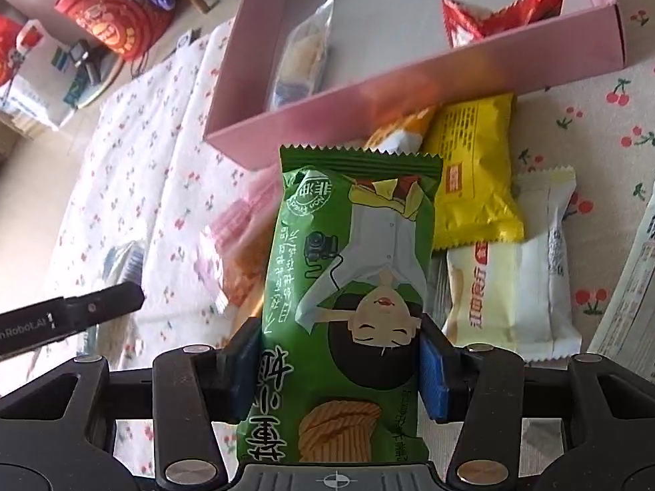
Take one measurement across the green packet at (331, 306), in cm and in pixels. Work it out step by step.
Real size ≈ 3.8 cm
Opposite edges: (264, 303), (422, 311)
Size in pixels = √((422 - 264)² + (311 - 303)²) = 158 px
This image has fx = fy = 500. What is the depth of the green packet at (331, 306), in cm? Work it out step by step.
Depth = focal length × real size / size in pixels = 500 × 3.8 / 158 = 12.0 cm
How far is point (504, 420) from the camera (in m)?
0.069
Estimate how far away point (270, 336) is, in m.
0.115
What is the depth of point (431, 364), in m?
0.101
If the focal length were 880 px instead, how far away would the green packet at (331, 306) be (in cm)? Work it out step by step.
Depth = focal length × real size / size in pixels = 880 × 3.8 / 158 = 21.2 cm
